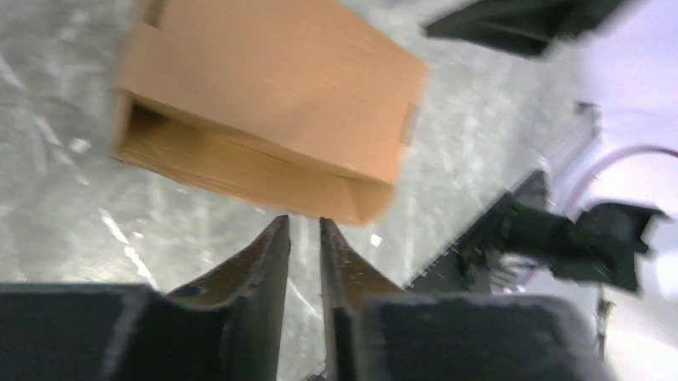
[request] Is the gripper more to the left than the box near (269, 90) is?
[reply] no
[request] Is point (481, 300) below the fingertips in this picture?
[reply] yes
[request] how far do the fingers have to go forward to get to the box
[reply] 3.2 inches
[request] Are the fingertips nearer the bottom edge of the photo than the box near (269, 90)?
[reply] yes
